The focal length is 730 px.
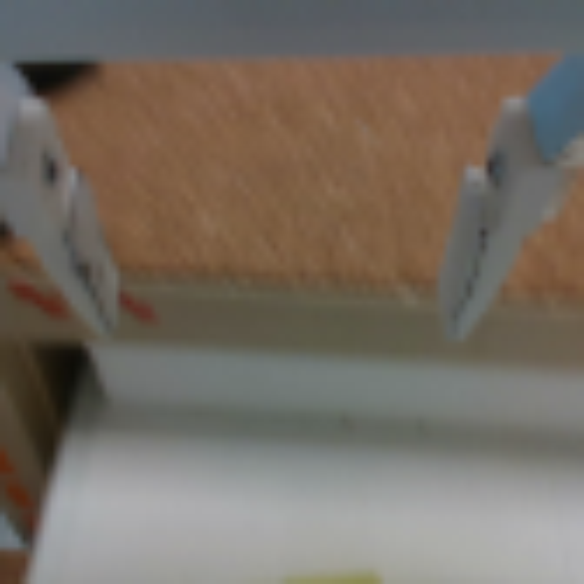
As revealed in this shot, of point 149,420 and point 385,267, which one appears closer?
point 385,267

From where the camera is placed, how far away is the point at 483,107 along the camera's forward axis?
1.002 ft

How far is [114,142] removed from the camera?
0.287 m

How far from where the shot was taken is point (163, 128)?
294 millimetres

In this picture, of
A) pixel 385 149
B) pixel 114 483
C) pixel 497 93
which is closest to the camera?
pixel 385 149

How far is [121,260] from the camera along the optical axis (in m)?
0.252

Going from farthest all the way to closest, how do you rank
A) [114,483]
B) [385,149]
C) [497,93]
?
[114,483] > [497,93] > [385,149]

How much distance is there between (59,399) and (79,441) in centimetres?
2.7

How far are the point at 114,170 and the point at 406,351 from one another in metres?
0.130

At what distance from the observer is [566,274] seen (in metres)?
0.255

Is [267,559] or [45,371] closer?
[267,559]

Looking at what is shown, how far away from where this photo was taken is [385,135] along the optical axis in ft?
0.964

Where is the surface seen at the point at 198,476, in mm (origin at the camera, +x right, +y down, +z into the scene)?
(-46, 84, 335)

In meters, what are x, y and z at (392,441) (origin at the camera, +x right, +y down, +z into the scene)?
(0.044, 0.070, 0.345)

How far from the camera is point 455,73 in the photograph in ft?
1.051

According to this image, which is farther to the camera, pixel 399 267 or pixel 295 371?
pixel 295 371

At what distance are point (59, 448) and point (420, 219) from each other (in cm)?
21.9

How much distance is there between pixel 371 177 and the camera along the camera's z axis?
27.9 cm

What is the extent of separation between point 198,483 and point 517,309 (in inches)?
6.54

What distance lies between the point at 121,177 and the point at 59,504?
153 mm

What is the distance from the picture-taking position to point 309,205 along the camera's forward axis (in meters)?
0.269

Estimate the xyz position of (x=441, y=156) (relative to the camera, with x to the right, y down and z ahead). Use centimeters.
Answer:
(5.5, -5.4, 28.6)

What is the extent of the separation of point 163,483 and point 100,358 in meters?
0.064
